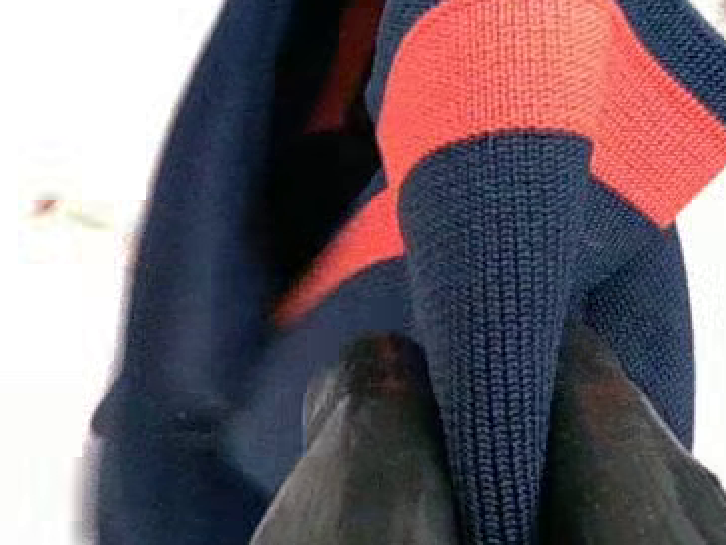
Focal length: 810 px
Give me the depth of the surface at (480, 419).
~6.6 cm.
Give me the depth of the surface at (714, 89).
~8.6 cm.
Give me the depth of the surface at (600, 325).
~9.9 cm.
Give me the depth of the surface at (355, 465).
~6.1 cm.
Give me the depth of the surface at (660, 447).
~6.3 cm.
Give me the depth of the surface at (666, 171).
~9.0 cm.
